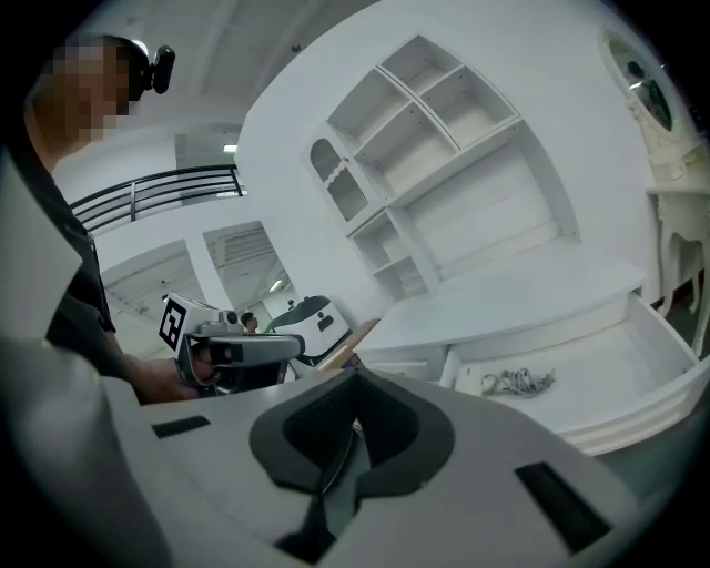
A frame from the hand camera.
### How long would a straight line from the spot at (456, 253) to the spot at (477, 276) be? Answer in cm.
18.4 centimetres

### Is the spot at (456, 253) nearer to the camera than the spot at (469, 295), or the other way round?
The spot at (469, 295)

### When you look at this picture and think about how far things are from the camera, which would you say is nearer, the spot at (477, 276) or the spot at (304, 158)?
The spot at (477, 276)

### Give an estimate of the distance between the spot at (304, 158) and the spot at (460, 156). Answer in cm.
89.1 centimetres

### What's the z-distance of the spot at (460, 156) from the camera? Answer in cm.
50.5 centimetres

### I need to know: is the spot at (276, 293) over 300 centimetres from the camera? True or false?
True

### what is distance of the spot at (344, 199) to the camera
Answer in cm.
85.7 centimetres

